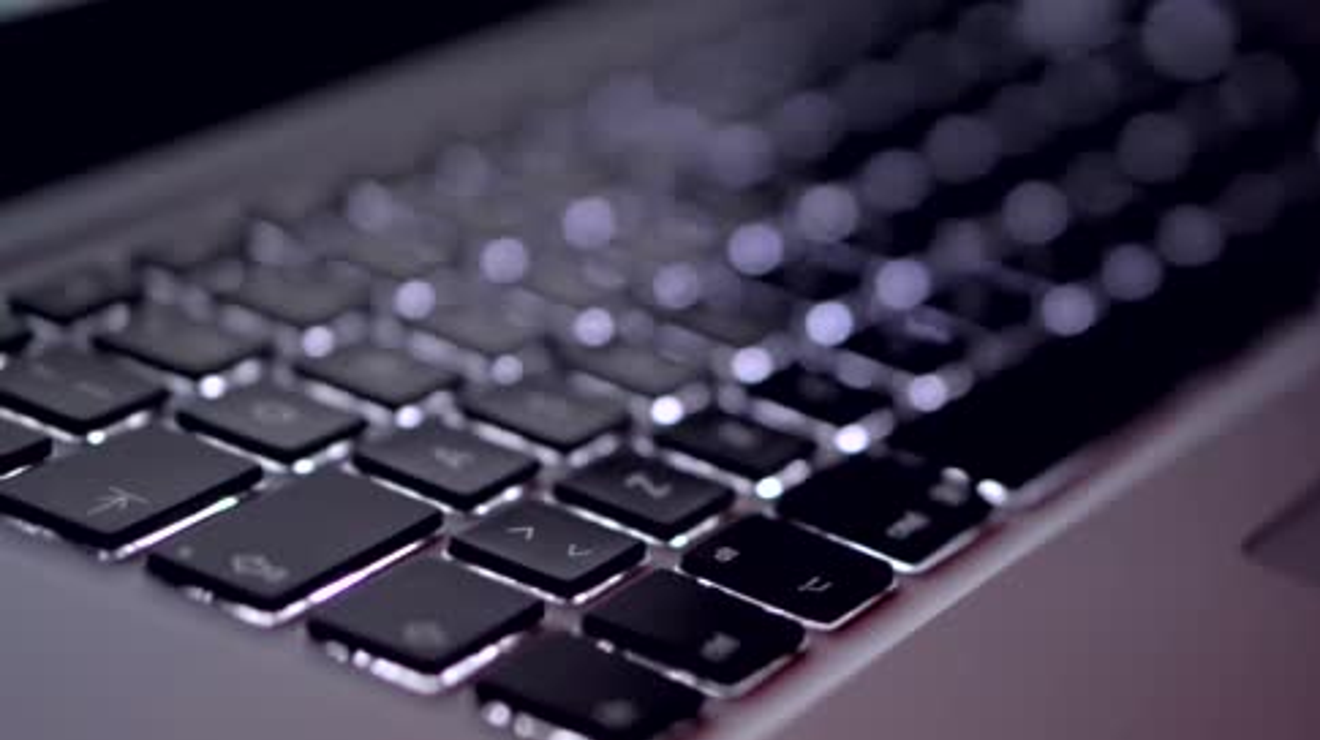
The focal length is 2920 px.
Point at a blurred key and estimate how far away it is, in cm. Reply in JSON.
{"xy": [589, 692], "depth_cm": 29.2}
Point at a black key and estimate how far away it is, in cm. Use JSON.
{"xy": [1051, 384], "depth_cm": 38.3}
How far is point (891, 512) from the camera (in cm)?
33.6
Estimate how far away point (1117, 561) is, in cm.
33.7
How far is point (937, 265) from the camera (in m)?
0.43
